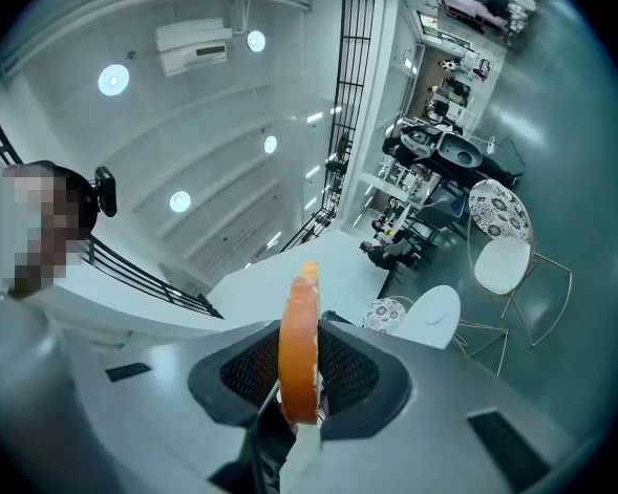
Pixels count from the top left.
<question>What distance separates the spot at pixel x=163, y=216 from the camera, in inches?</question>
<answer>132.1</answer>
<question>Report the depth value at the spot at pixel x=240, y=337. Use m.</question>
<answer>0.071</answer>
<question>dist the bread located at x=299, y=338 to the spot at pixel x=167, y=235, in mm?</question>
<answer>5563</answer>
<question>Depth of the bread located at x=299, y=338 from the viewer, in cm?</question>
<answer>8.8</answer>
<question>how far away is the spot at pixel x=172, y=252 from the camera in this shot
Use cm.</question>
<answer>398.3</answer>
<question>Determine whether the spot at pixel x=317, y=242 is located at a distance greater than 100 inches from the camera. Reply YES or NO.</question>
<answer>YES</answer>
